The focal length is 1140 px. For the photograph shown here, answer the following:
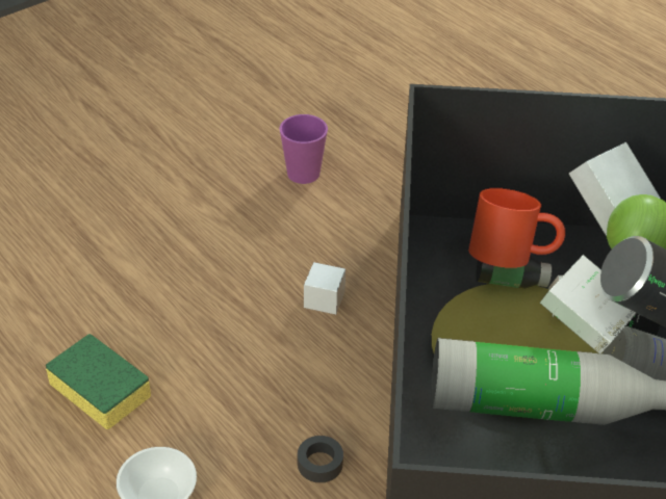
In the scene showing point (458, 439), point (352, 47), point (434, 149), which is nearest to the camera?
point (458, 439)

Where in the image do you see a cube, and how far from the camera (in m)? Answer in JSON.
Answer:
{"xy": [325, 288], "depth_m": 1.433}

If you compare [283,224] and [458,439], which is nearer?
[458,439]

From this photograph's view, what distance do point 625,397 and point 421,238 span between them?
1.443 feet

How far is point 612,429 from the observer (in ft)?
4.356

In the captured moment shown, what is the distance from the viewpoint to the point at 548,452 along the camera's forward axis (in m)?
1.302

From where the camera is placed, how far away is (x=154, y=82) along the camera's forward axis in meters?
1.830

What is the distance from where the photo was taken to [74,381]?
1.325 m

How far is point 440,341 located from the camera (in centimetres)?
122.7

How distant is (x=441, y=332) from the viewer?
141.9 centimetres

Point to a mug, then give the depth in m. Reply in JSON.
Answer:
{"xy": [509, 229], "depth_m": 1.392}

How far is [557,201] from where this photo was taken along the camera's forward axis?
1562 mm

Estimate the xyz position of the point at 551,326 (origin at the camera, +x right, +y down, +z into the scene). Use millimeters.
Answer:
(275, 98, 1441)

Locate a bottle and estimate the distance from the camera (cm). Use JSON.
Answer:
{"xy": [553, 385], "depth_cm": 120.0}

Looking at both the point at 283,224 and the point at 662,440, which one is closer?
the point at 662,440

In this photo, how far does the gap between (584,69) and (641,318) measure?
602 millimetres

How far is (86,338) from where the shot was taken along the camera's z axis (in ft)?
4.509

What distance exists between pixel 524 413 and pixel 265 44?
929mm

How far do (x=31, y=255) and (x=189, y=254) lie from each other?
21.2cm

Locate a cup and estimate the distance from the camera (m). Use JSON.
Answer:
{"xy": [303, 147], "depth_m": 1.592}

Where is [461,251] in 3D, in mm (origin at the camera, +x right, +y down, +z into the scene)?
(174, 2, 1547)
